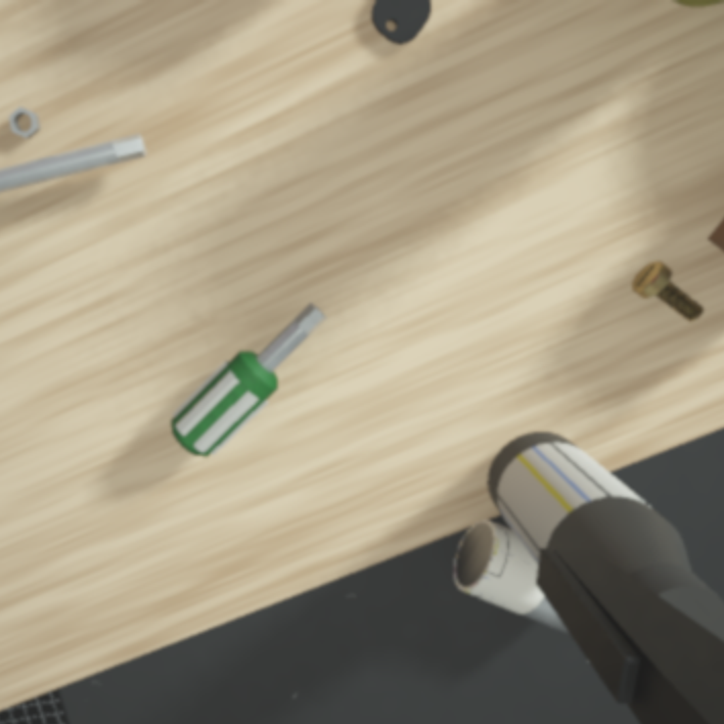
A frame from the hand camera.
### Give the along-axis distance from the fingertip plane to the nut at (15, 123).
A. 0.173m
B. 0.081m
A.

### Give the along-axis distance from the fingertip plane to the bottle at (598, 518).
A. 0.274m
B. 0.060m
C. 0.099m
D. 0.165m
C.

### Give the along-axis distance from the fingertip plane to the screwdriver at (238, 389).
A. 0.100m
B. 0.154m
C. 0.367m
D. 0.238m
B.

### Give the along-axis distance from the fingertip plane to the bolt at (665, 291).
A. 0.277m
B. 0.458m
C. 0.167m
C.

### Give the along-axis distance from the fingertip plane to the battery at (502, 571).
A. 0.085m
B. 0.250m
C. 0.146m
C.

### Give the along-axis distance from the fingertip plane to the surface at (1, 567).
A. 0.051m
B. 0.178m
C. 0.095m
B.

